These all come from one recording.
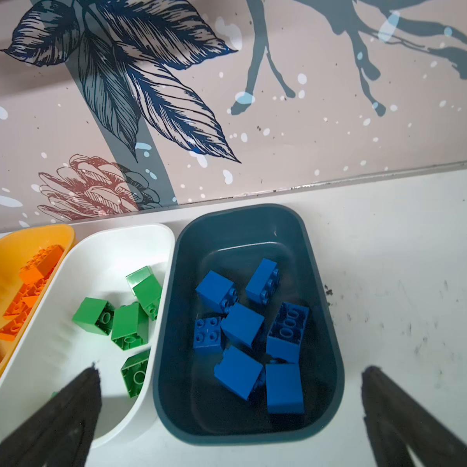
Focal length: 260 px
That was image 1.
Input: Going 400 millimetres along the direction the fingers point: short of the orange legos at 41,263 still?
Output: No.
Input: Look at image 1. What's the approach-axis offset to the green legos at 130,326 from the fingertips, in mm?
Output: 167 millimetres.
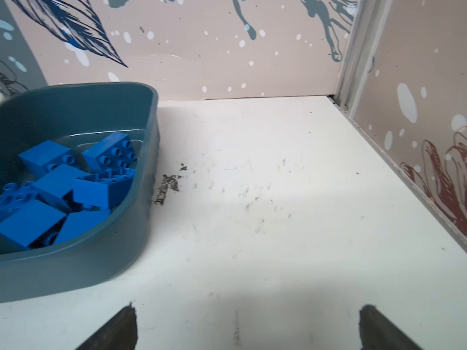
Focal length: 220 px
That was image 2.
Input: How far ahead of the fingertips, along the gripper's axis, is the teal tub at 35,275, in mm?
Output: 37 millimetres.
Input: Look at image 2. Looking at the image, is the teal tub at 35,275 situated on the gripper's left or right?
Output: Left.
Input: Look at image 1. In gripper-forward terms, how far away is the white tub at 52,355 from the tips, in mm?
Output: 158 millimetres.
